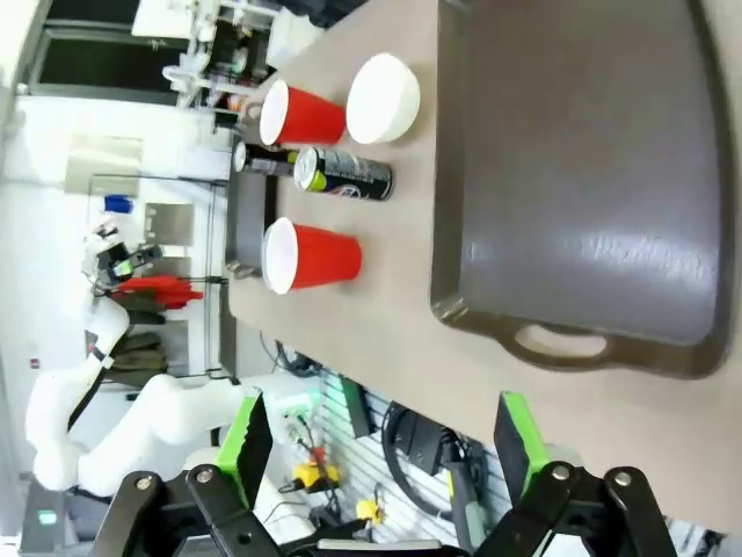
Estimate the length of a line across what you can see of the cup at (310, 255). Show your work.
Real span ~ 13.8 cm
Edge pixels: (262, 255), (361, 255)
Span in the image = 361 - 262 = 99 px
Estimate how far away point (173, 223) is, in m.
3.98
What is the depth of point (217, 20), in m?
2.57
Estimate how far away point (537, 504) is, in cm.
8.1
